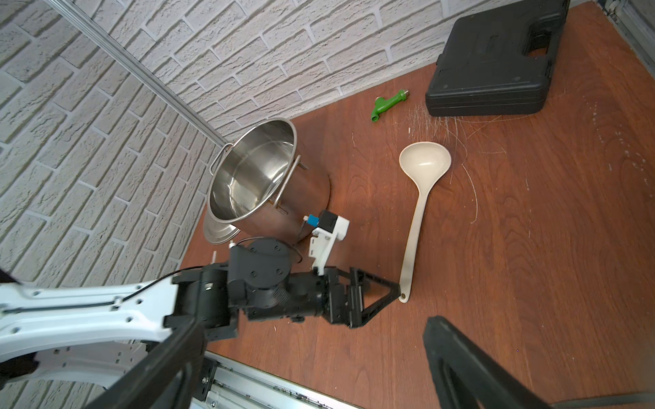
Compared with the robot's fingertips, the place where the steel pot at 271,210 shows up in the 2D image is higher.
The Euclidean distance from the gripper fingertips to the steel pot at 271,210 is 365 mm.
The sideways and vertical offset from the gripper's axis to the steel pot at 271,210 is 91 mm left and 128 mm down.
